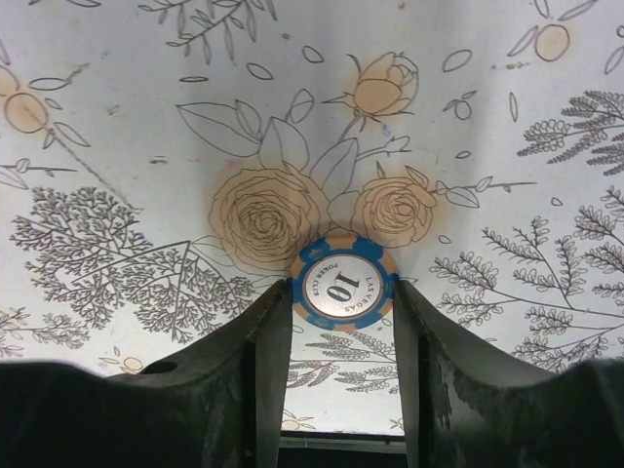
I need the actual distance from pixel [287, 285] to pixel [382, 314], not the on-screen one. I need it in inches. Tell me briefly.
It's about 1.5 in.
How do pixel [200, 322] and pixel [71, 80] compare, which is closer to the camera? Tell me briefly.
That's pixel [71, 80].
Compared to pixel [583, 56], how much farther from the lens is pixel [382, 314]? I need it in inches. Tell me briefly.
1.6 in farther.
